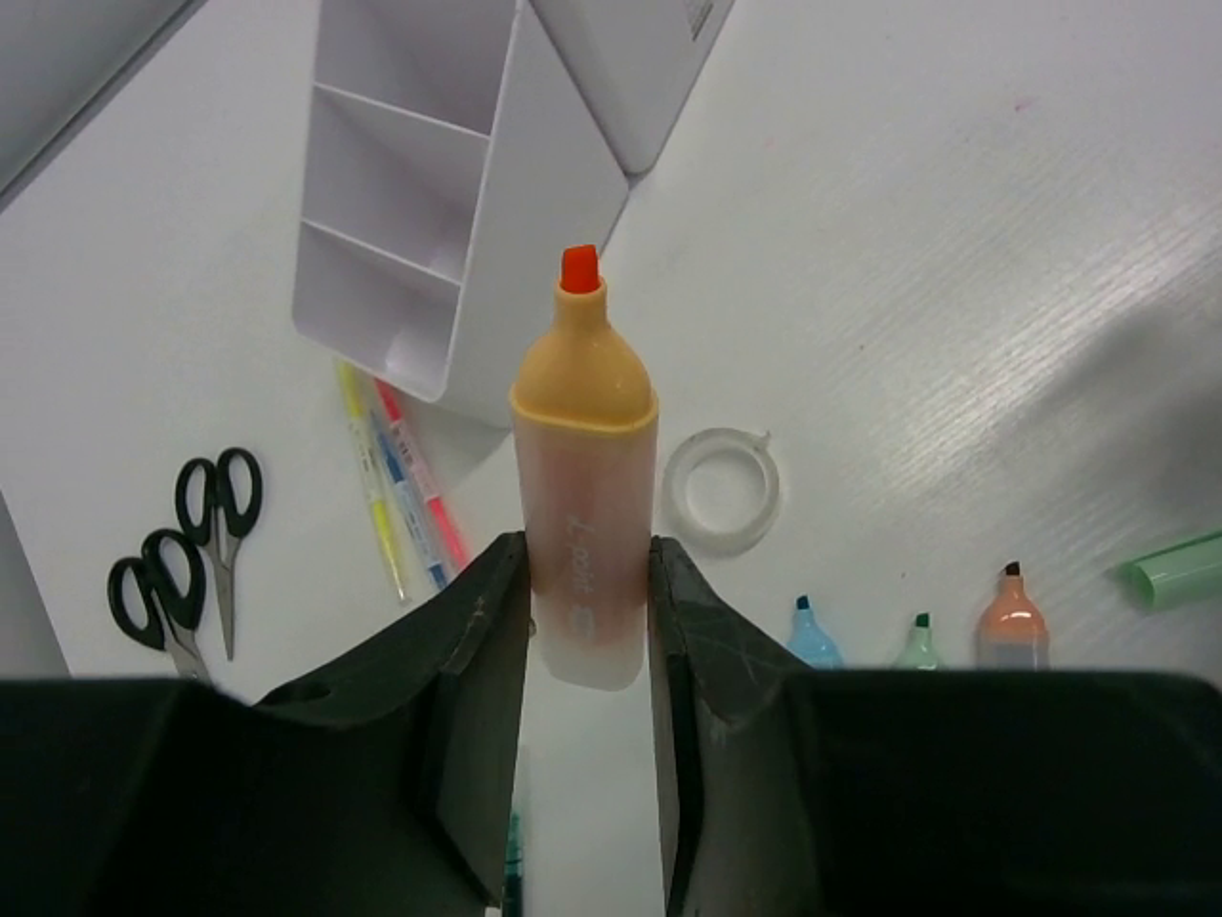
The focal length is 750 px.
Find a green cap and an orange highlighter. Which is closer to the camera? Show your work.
Green cap: at (1169, 577), depth ≈ 26.3 cm
Orange highlighter: at (583, 400), depth ≈ 10.9 cm
Comparison: 10.9 < 26.3
Closer to the camera: orange highlighter
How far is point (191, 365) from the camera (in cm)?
44.5
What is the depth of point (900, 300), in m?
0.32
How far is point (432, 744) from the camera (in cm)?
7.0
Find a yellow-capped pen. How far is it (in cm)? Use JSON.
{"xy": [384, 520], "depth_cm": 38.3}
